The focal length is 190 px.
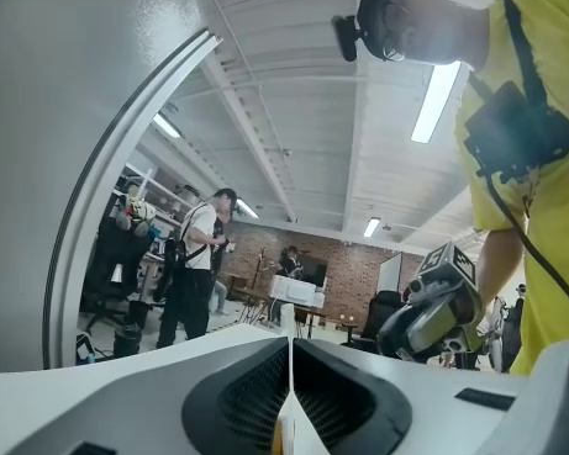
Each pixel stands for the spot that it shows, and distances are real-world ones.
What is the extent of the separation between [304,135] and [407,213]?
2.83m

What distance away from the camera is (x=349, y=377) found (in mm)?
60

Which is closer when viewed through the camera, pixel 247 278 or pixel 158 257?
pixel 158 257

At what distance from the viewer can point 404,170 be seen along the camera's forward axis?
250.3 centimetres

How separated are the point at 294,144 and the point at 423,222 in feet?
10.76

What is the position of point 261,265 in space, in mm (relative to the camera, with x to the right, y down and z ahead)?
(-649, 1047, 5036)

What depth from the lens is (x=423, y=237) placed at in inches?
170.62

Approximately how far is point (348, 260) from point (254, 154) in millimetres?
3594

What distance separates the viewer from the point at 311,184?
3716 millimetres

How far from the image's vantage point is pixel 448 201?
2640 millimetres

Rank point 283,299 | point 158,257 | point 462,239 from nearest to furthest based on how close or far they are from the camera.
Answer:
point 283,299, point 158,257, point 462,239

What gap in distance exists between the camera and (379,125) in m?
1.94

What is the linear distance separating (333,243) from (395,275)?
2.61 m

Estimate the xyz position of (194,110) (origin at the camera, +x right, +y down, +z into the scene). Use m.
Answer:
(-1.337, -1.752, 2.428)

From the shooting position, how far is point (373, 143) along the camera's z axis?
2.26m

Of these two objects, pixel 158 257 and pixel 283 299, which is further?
pixel 158 257

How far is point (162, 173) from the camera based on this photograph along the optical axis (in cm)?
366.6

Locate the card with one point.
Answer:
[300,451]
